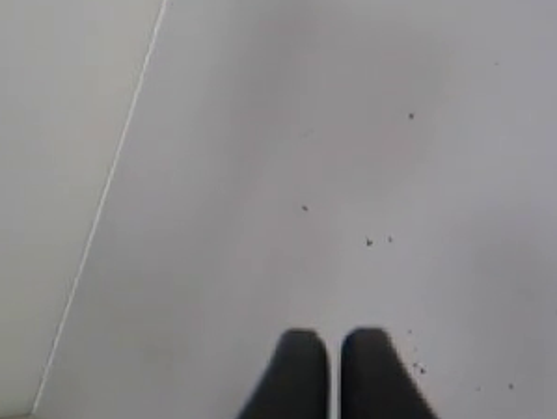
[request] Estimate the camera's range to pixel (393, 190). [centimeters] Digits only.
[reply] 92
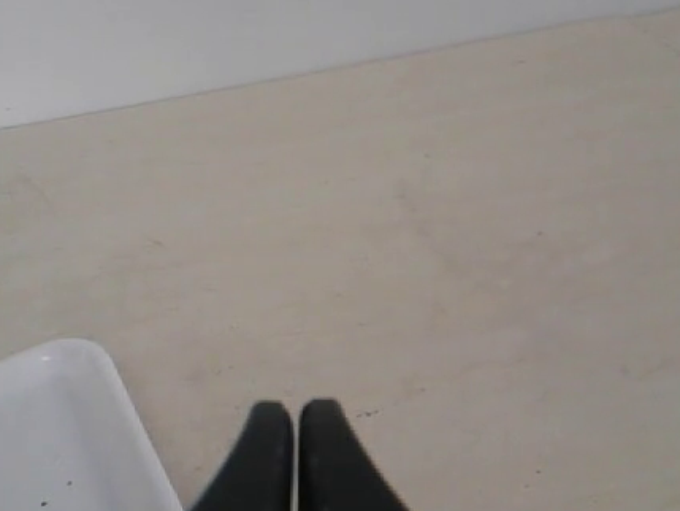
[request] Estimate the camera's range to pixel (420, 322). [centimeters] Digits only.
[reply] 39
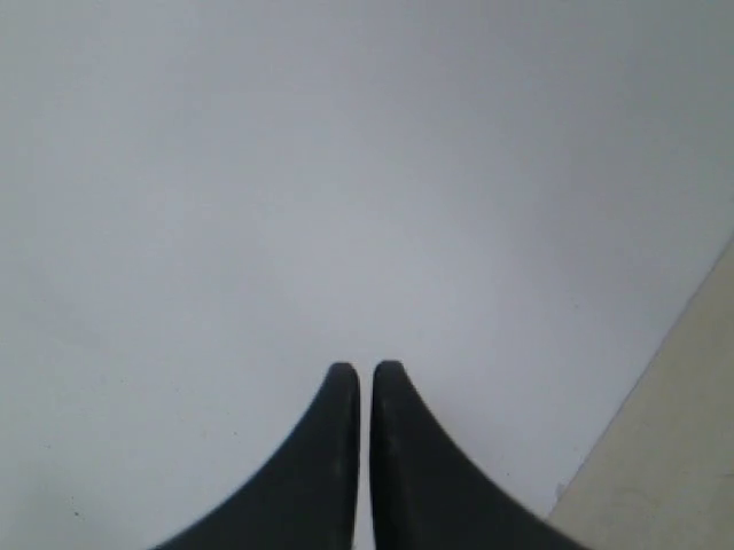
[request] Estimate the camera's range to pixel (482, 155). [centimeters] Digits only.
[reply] 61
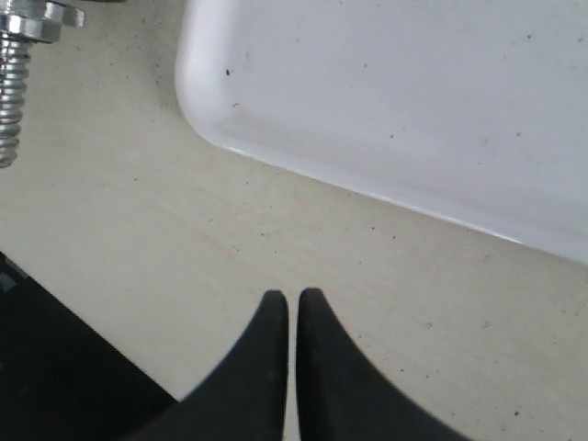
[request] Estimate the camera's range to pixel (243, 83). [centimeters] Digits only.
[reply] 20
